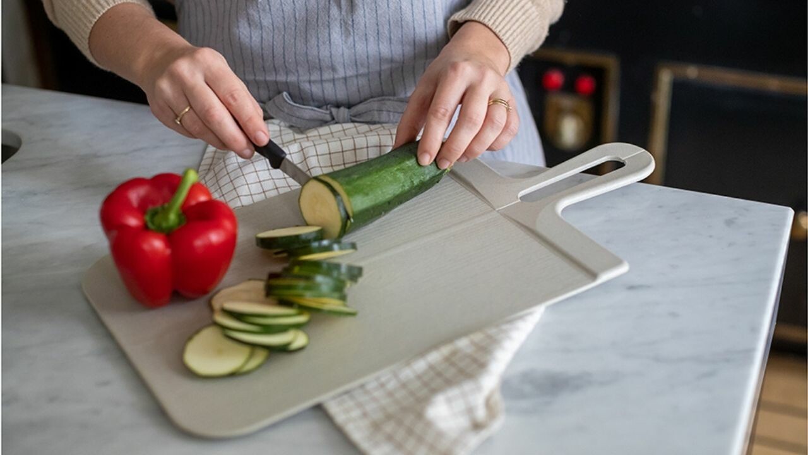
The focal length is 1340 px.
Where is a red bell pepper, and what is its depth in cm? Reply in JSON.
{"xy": [169, 237], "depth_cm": 100.0}
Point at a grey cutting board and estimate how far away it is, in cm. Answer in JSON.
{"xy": [394, 298], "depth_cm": 101.4}
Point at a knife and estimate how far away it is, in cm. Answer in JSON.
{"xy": [282, 162], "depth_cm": 112.7}
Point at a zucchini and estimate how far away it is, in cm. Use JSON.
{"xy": [366, 191], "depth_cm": 108.7}
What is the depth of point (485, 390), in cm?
92.0
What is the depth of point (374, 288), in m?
1.027
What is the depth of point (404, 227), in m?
1.109
